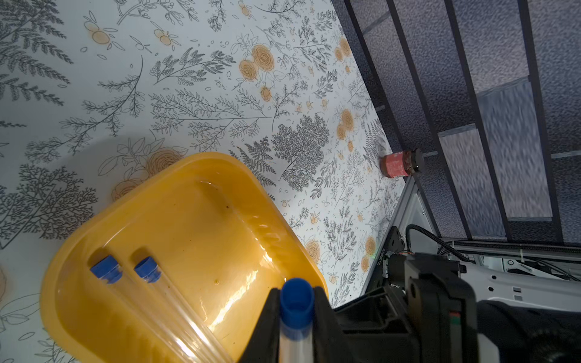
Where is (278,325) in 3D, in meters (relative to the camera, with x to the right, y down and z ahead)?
(-0.005, 0.050, 0.076)

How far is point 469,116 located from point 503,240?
0.365m

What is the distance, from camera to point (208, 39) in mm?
249

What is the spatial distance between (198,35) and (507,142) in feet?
2.146

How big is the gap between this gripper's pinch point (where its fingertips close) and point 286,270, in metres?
0.197

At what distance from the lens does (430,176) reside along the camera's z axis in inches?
24.30

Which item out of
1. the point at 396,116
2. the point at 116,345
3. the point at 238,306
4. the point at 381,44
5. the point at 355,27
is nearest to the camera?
the point at 116,345

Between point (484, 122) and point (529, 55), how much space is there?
0.134 metres

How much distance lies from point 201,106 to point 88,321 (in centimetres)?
20.5

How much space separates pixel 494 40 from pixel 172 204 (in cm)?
63.1

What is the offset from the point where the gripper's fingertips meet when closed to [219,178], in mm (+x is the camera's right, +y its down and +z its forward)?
(-82, -52, 130)

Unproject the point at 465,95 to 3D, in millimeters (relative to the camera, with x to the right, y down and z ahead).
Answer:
(403, -187, 478)

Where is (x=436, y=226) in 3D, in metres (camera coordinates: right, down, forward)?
(0.451, 0.136, 0.642)

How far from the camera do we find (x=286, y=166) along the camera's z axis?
304 millimetres

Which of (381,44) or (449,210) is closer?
(381,44)

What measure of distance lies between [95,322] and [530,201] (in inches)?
31.97

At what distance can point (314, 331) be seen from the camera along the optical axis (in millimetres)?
71

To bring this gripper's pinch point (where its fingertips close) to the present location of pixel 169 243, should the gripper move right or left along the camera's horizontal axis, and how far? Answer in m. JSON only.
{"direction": "left", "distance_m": 0.125}

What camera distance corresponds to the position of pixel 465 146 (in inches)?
20.88

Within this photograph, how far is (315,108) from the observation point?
35.0 centimetres

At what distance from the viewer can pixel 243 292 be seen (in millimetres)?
244

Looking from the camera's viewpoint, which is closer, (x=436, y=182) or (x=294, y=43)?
(x=294, y=43)

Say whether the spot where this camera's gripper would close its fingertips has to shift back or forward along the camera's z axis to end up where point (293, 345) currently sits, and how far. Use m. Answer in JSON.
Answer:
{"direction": "back", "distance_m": 0.018}

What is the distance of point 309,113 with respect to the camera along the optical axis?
34.2cm

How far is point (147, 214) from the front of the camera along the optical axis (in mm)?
197

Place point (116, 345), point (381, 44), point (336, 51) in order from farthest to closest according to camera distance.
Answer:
point (381, 44) > point (336, 51) > point (116, 345)

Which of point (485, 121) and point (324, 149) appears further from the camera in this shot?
point (485, 121)
